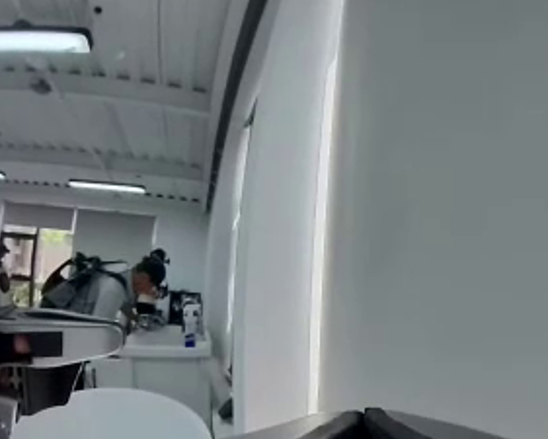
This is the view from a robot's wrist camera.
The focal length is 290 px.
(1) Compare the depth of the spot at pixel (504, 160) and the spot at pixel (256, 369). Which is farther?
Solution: The spot at pixel (256, 369)
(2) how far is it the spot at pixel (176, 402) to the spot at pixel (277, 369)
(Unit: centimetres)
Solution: 77.1 centimeters
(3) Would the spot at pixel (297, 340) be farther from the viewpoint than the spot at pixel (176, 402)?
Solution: No
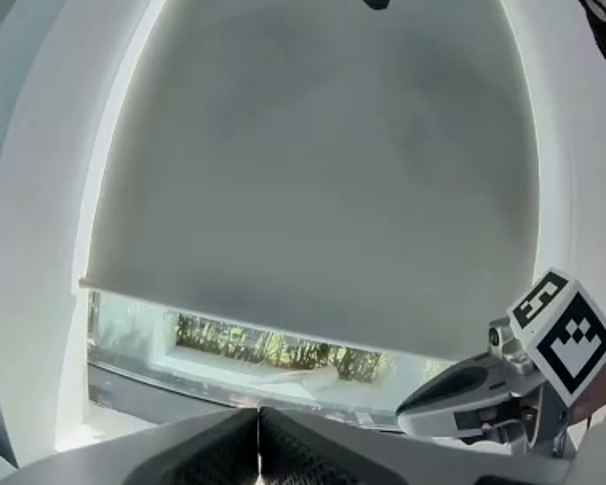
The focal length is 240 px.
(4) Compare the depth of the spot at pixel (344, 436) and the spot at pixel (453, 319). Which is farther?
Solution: The spot at pixel (453, 319)
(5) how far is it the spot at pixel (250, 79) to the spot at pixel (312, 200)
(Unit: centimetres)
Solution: 22.3 centimeters
